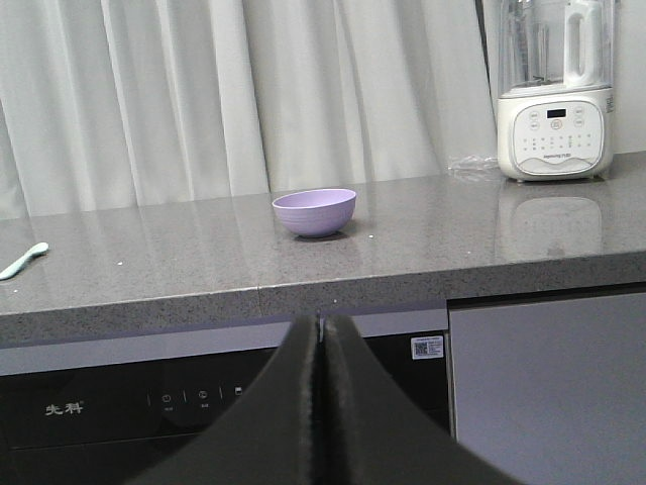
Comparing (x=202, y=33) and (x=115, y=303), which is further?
(x=202, y=33)

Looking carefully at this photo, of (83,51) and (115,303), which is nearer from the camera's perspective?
(115,303)

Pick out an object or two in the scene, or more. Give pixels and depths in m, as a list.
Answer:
- white blender [555, 91]: 0.950 m

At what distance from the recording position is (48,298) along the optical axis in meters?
0.649

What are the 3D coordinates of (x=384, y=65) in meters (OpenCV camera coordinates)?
(0.140, -0.368, 1.145)

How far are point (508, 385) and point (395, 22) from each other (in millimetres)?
813

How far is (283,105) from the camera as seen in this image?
1188 mm

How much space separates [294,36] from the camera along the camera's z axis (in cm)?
114.5

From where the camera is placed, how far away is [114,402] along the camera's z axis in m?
0.660

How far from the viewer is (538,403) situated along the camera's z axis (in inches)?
25.81

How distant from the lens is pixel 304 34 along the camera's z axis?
44.81 inches

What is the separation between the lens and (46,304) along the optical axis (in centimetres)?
62.8

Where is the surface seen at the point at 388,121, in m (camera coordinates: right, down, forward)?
(0.154, -0.246, 1.177)

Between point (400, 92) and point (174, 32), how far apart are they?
0.529 metres

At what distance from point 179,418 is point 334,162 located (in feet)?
2.355

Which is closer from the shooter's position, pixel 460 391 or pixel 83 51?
pixel 460 391

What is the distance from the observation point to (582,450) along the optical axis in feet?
2.200

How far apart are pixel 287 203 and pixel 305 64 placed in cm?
45.8
